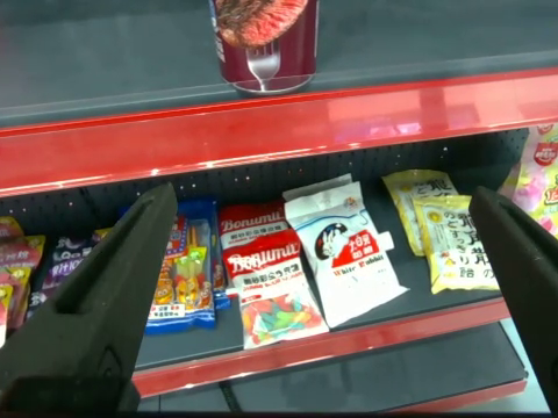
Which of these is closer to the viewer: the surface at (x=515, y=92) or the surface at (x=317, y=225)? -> The surface at (x=515, y=92)
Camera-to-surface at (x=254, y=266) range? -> 59.5 centimeters
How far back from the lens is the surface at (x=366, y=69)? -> 24.7 centimeters
